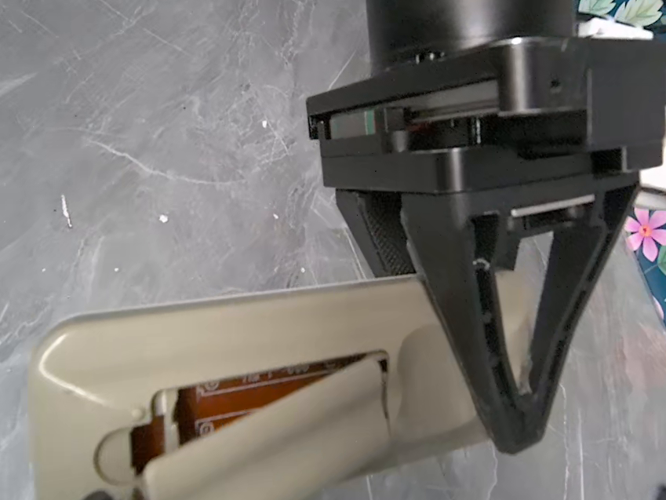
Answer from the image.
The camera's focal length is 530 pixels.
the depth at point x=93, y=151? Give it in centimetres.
By my estimate, point x=93, y=151 is 33.2 cm from the camera.
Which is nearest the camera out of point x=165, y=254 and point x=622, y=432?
Looking at point x=165, y=254 and point x=622, y=432, what sits nearer the lens is point x=165, y=254.
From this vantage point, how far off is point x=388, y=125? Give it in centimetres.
Point x=388, y=125 appears at a camera distance of 12.9 cm.
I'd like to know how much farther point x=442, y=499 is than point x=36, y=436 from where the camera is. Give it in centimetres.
The front-to-back separation from point x=36, y=436 back to point x=442, y=499 is 24.2 cm.
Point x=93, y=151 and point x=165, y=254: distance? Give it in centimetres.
The vector from point x=93, y=151 to point x=165, y=254 has a length of 7.3 cm.
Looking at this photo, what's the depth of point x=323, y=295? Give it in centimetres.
The range from the camera to point x=323, y=295 is 13.2 cm.
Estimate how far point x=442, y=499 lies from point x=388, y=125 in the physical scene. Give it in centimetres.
The distance of point x=388, y=125 from point x=442, y=499 is about 29.7 cm.
